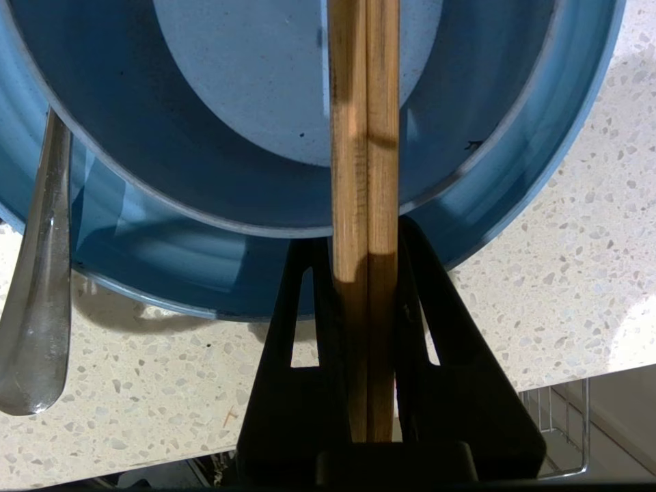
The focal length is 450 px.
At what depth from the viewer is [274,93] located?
148 mm

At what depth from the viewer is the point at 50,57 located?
9.9cm

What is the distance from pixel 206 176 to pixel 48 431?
12.5cm

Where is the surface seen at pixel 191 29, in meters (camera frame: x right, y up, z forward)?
(-0.044, 0.070, 0.143)

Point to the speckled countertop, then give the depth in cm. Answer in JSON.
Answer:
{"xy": [604, 240], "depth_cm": 17.5}

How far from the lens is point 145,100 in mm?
130

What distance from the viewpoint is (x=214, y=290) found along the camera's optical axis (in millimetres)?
141

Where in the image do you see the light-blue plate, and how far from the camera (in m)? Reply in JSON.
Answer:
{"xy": [172, 273], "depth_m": 0.141}

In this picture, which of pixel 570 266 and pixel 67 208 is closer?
pixel 67 208

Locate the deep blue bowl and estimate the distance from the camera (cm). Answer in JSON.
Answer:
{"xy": [214, 158], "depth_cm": 13.6}

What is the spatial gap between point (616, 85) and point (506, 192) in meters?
0.07

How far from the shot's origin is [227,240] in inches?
5.80

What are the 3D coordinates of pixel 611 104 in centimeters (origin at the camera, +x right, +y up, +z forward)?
(10.6, 5.3, 16.7)

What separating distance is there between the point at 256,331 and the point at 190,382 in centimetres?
3.3

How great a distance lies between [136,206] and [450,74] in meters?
0.11

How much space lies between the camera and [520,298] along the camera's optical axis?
176mm

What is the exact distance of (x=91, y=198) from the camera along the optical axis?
0.14m

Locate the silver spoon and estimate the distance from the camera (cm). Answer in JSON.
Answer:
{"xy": [33, 329], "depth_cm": 11.8}

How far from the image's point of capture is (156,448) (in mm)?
173

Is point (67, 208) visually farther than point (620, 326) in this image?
No
